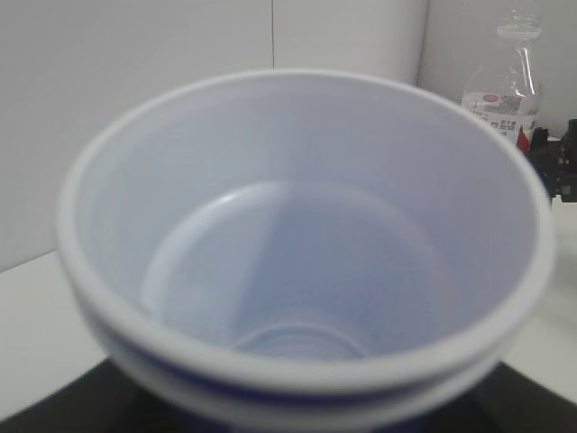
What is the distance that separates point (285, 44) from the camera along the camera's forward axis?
0.534 m

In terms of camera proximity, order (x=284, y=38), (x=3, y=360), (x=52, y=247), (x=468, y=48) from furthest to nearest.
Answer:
(x=468, y=48) > (x=284, y=38) > (x=52, y=247) > (x=3, y=360)

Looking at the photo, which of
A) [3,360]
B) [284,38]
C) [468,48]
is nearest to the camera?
[3,360]

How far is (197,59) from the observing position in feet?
1.476

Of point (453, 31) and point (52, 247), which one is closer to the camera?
point (52, 247)

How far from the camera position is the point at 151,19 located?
399 millimetres

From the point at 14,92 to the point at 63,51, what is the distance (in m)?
0.049

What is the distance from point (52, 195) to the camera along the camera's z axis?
1.291 ft

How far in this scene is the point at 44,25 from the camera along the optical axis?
1.115 ft

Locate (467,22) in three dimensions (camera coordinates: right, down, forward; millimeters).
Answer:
(290, -291, 726)

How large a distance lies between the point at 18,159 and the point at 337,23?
16.38 inches

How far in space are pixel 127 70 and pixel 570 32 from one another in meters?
0.580

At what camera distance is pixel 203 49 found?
45.0cm

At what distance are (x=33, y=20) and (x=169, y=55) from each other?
0.394ft

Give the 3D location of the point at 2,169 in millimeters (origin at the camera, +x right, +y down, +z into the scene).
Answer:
(-229, -26, 358)

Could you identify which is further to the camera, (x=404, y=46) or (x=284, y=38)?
(x=404, y=46)

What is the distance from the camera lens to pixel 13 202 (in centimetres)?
37.3

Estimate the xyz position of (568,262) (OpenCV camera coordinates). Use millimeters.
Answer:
(253, 55, 405)

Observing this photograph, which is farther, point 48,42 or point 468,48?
point 468,48

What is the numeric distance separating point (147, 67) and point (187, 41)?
0.050 metres

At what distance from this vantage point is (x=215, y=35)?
455 mm

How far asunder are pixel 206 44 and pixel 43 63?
0.512 ft

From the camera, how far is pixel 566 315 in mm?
351
